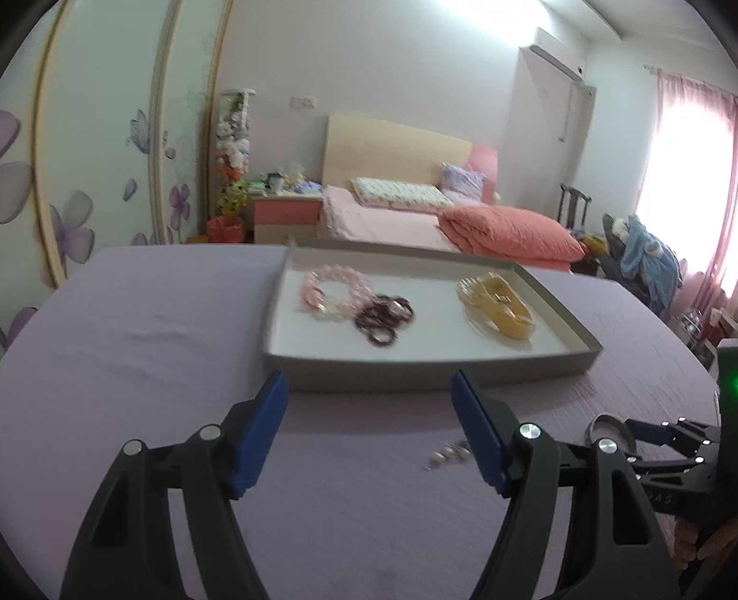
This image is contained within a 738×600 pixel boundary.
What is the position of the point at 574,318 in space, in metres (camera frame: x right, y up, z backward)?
(0.248, -0.022, -0.285)

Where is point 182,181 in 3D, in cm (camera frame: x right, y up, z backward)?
(-111.5, 71.1, -137.2)

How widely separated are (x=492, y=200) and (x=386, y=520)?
2.673 m

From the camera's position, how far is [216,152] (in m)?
1.615

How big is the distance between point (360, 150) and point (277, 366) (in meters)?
2.130

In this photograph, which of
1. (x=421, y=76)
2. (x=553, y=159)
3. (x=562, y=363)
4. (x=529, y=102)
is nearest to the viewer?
(x=562, y=363)

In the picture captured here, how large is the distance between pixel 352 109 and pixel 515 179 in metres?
1.688

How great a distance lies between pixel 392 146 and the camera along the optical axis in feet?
6.546

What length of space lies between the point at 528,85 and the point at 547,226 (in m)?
1.858

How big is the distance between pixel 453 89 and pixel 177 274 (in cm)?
249.0

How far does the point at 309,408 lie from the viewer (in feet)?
0.607

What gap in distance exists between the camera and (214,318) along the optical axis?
0.245 meters

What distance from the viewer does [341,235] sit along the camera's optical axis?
137.1cm

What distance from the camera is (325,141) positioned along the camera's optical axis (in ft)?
6.313

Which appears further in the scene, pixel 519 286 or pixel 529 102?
pixel 529 102

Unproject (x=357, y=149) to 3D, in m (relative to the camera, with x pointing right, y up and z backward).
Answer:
(-0.085, 1.119, -1.954)

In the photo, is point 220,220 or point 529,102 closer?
point 220,220

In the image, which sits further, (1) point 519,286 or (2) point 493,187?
(2) point 493,187

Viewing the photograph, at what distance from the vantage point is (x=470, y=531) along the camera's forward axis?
12.0 cm

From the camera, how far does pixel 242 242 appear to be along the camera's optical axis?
1.939 metres

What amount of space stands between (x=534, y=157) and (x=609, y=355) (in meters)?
2.856

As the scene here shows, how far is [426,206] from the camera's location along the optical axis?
1834 millimetres

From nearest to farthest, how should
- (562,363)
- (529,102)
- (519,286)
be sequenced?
1. (562,363)
2. (519,286)
3. (529,102)
